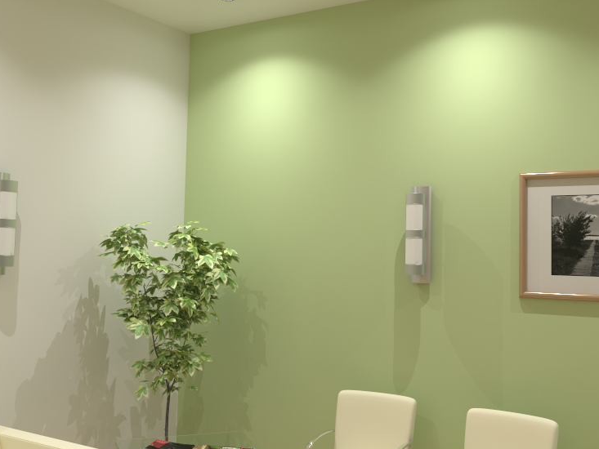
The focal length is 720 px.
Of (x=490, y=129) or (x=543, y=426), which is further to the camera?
(x=490, y=129)

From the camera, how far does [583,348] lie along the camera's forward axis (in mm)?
3832

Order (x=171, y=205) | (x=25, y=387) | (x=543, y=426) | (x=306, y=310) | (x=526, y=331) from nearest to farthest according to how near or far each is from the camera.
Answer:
(x=543, y=426), (x=526, y=331), (x=25, y=387), (x=306, y=310), (x=171, y=205)

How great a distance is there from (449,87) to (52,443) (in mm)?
2925

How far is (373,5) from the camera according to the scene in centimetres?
463

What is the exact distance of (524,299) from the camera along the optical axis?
4017 millimetres

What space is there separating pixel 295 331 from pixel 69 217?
1627 mm

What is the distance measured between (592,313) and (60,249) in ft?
10.2

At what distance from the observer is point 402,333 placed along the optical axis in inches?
174

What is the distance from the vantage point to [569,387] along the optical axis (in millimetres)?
3862

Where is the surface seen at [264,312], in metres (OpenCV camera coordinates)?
(-0.24, 0.60, 4.99)

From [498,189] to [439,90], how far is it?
2.35ft

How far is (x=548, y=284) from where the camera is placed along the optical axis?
12.9 ft

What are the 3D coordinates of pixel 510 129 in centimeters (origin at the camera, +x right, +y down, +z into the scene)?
(120, -54, 410)

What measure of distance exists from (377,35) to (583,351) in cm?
227

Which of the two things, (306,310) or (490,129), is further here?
(306,310)

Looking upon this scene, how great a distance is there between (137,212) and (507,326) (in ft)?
8.44

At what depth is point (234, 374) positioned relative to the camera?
5.10 meters

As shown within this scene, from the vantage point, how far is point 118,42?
4.89m

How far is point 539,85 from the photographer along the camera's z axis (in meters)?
4.02

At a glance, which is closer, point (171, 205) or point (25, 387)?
point (25, 387)

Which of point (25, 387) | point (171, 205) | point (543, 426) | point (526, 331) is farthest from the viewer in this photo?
point (171, 205)

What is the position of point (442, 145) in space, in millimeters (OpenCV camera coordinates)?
(858, -473, 4324)
